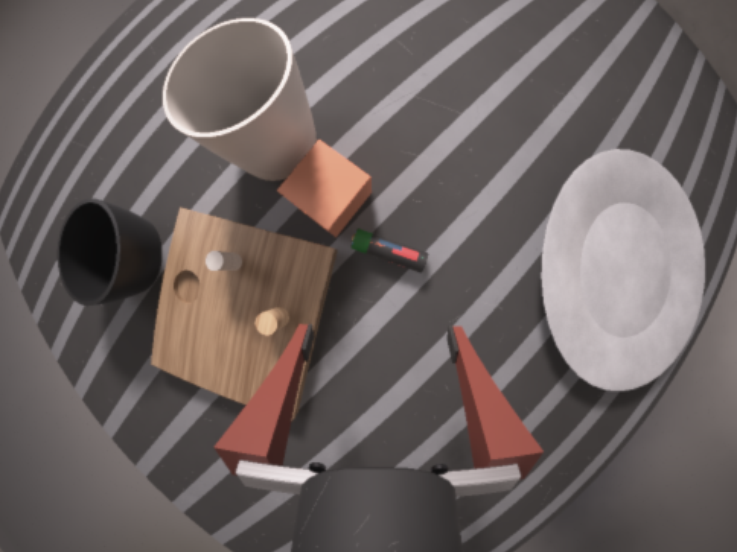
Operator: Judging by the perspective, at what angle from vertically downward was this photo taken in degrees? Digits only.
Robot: 2
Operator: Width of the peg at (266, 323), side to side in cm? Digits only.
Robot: 1.3
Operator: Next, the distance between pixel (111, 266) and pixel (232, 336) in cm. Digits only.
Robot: 13.8
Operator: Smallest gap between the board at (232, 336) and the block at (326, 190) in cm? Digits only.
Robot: 0.8
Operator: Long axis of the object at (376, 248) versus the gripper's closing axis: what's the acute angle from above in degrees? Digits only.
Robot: 19
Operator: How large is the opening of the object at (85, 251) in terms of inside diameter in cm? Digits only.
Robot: 7.0
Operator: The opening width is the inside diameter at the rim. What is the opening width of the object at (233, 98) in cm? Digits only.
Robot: 6.6
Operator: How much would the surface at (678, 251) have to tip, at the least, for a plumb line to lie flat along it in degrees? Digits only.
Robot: 69
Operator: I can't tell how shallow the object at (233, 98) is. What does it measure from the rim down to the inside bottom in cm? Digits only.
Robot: 9.8
